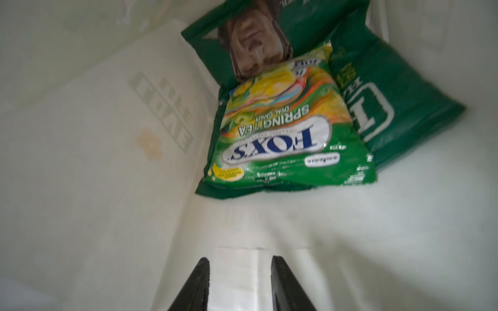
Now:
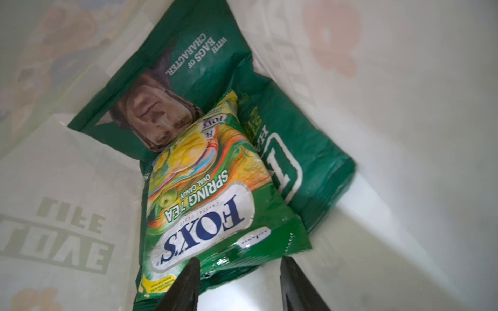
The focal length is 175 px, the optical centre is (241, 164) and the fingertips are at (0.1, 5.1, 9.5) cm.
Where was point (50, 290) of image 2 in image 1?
[158, 140]
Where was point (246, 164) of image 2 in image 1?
[332, 102]
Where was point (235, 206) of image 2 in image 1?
[309, 134]
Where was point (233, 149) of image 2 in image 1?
[321, 88]
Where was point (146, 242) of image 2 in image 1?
[217, 145]
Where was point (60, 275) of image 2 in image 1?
[164, 134]
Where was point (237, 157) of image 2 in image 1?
[324, 95]
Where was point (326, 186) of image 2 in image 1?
[417, 130]
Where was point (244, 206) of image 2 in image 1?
[319, 134]
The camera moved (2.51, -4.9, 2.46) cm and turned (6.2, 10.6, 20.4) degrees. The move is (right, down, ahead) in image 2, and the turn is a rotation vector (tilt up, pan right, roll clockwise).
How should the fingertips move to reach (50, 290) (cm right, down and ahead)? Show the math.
In image 1: (158, 140)
Lens distortion: small, but non-square pixels can throw off triangulation
Estimated depth ≈ 11.2 cm
Right of the camera ≈ -12.3 cm
Down from the camera ≈ 7.6 cm
Offset = (right, down, depth) - fingertips = (-12.3, 7.6, 11.2) - (0.1, 5.1, 9.5) = (-12.4, 2.5, 1.7) cm
Between the fingers? no
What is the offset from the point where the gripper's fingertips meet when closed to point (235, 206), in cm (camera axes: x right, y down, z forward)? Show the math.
In image 1: (309, 134)
Lens distortion: small
With the camera's turn undone = (309, 134) rotated by (-6.2, -10.6, -20.4) degrees = (263, 139)
Disparity in y = 139 - 206 = -67 px
Pixels from centre = 139 - 164 = -25 px
Depth = (focal length × move down - pixels from centre × move ahead) / disparity = (175 × (-4.9) - (-25) × 2.46) / (-67) = (-857.5 - (-61.5)) / (-67) = -796 / (-67) = 11.9 cm
Right of the camera ≈ -0.4 cm
Down from the camera ≈ 2.7 cm
Offset = (right, down, depth) - fingertips = (-0.4, 2.7, 11.9) - (0.1, 5.1, 9.5) = (-0.5, -2.4, 2.4) cm
Between the fingers? no
